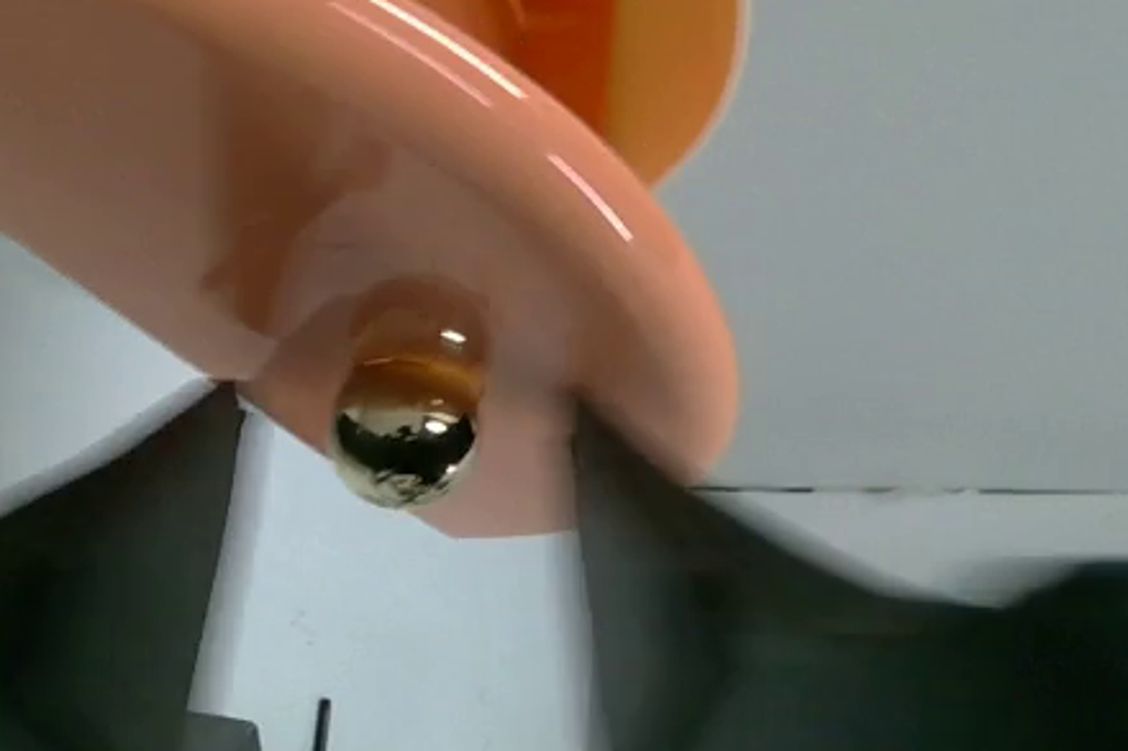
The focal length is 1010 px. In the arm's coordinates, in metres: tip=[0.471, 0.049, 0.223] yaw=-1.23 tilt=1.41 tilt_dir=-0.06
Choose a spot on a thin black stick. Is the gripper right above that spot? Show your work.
Thin black stick: at (321, 724)
Where the gripper would land: (397, 411)
Gap right in the picture ≈ 0.350 m, ignoring height (the point only appears left of the landing spot because of the viewpoint)
Gap up in the picture ≈ -0.102 m
Picture right, in the arm's axes = (cos(yaw), sin(yaw)) = (cos(-1.23), sin(-1.23)) = (0.334, -0.942)
Picture up, in the arm's axes = (-sin(yaw), cos(yaw)) = (0.942, 0.334)
Move = gap right · picture right + gap up · picture up = 0.350 · (0.334, -0.942) + (-0.102) · (0.942, 0.334) = (0.021, -0.364) m
Target = tip + move = (0.471, 0.049) + (0.021, -0.364) = (0.492, -0.315) m
Length of the move = √(0.021² + (-0.364)²) = 0.365 m
Lined up (within 0.02 m)? 0.365 ≥ 0.02, so no
